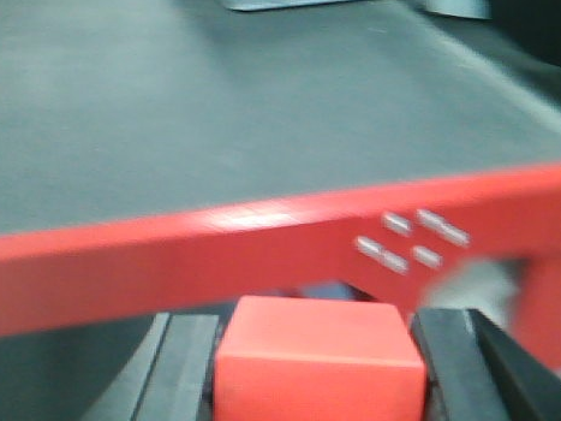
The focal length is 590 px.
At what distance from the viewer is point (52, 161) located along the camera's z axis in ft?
2.271

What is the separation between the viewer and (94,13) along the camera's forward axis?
3.785ft

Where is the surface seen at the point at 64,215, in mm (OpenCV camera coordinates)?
(-215, 5, 608)

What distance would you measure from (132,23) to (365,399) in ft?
3.650

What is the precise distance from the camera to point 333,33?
105.5 cm

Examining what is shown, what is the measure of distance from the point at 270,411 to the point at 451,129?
0.708 m

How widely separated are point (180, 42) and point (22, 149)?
15.36 inches

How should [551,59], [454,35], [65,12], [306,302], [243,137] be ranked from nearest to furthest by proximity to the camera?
[306,302], [243,137], [551,59], [454,35], [65,12]

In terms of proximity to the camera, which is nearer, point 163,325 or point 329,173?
point 163,325

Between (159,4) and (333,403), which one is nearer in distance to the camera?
(333,403)

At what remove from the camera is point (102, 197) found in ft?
2.075

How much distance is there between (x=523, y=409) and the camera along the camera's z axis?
0.258 feet

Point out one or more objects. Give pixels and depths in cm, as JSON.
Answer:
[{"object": "magnetic block", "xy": [320, 408], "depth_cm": 9.4}]

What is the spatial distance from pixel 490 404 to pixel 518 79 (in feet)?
2.917

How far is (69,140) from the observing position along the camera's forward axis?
73.4 centimetres

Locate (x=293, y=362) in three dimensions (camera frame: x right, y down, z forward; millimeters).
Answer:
(2, 24, 93)

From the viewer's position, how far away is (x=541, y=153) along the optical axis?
633 millimetres

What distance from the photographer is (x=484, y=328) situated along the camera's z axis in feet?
0.324
